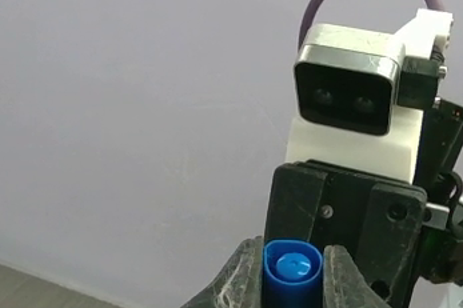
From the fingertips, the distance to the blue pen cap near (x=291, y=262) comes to 2.5 centimeters.
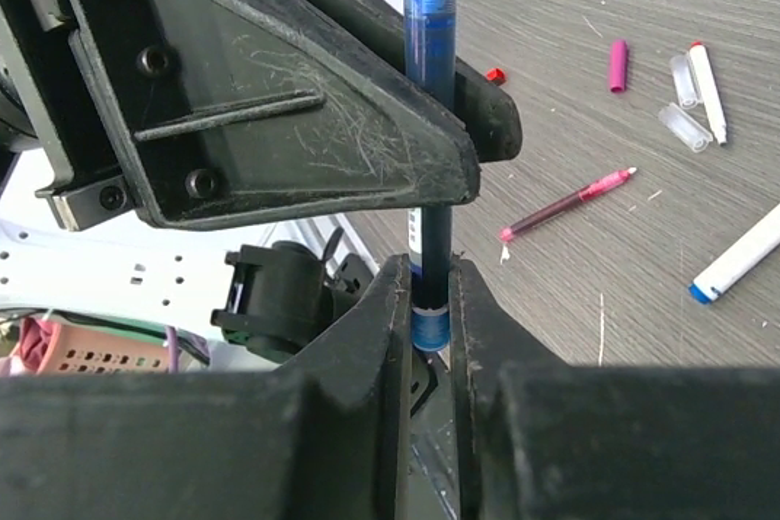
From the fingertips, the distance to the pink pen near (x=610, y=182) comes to 28.3 centimeters.
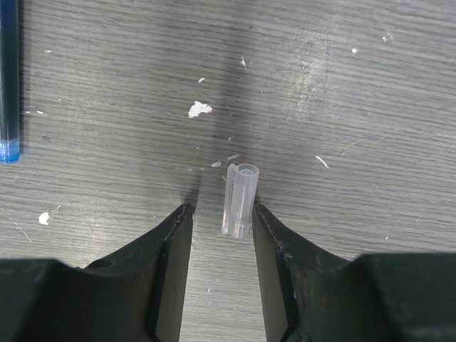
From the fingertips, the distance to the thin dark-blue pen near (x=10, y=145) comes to 10.1 centimeters.
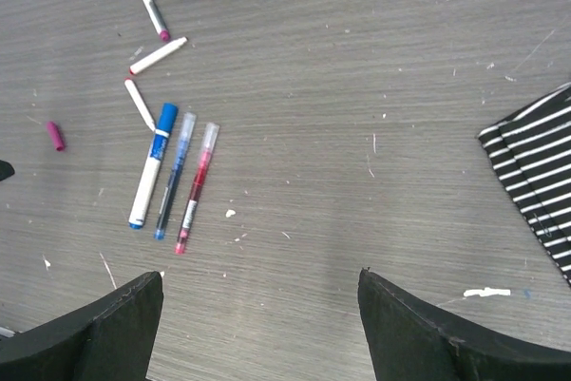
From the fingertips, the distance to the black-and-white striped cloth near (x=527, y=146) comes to 24.8 centimeters.
